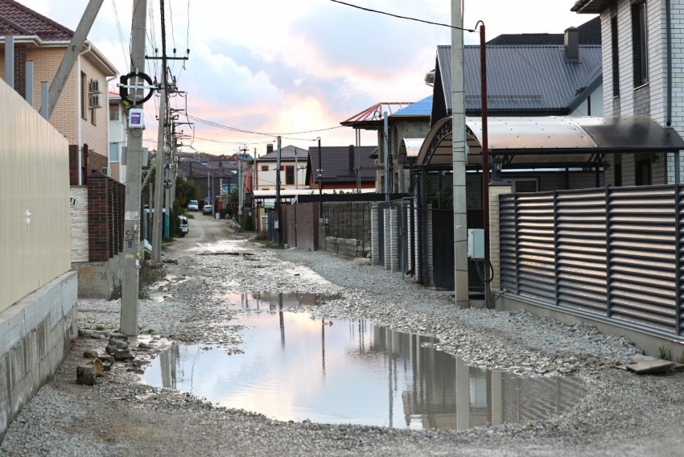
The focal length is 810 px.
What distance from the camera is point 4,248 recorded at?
712 cm

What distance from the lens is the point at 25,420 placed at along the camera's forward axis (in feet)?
22.8

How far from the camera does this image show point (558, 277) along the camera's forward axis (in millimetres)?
13219

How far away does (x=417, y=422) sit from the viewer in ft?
25.4

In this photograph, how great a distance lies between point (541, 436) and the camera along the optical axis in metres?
6.90

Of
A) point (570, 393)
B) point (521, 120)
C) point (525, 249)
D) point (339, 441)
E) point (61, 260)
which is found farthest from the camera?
point (521, 120)

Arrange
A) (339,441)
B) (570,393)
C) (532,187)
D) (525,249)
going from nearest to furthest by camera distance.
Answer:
(339,441) < (570,393) < (525,249) < (532,187)

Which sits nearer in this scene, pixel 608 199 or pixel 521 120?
pixel 608 199

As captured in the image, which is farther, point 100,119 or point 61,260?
point 100,119

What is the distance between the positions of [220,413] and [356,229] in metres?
28.6

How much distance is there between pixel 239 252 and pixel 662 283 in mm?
32501

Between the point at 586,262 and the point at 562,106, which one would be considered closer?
the point at 586,262

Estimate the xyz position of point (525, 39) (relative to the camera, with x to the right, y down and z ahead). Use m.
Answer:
(10.38, -10.65, 45.47)

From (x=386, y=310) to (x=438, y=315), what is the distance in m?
1.53

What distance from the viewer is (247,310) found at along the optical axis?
666 inches

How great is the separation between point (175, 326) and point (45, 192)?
4917 millimetres

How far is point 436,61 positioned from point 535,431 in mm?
27268

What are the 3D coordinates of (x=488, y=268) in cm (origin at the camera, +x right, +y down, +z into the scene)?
(284, 78, 1569)

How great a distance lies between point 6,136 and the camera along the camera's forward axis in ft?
23.7

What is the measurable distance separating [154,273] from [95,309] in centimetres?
1025

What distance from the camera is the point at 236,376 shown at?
9.89m

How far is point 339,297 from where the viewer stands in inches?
758

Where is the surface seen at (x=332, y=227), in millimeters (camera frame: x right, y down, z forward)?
(-456, -60, 39719)
